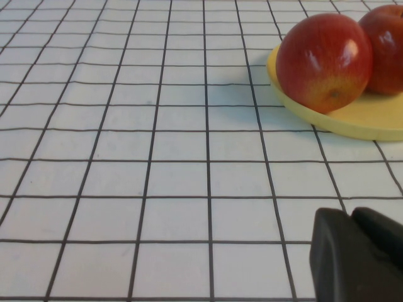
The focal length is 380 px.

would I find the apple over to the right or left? Right.
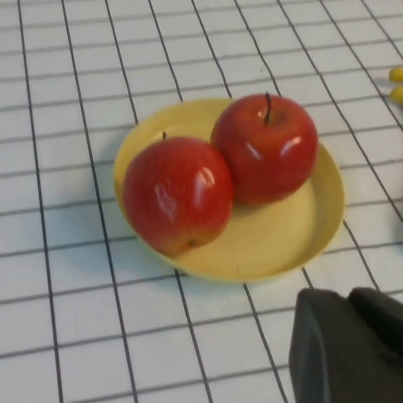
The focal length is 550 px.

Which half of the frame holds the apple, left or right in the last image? Right.
